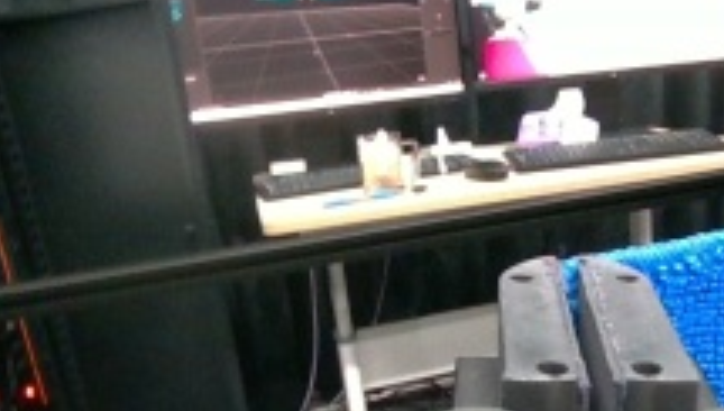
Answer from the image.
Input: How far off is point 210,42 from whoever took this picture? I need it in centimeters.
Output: Its depth is about 144.6 centimeters.
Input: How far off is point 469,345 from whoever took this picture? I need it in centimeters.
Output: Its depth is about 169.2 centimeters.
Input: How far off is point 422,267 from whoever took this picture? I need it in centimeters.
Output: Its depth is about 203.0 centimeters.
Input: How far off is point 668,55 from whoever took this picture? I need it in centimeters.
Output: Its depth is about 155.7 centimeters.
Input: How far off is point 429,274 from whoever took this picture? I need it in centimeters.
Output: Its depth is about 203.9 centimeters.
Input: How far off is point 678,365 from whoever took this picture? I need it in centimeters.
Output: Its depth is about 7.6 centimeters.
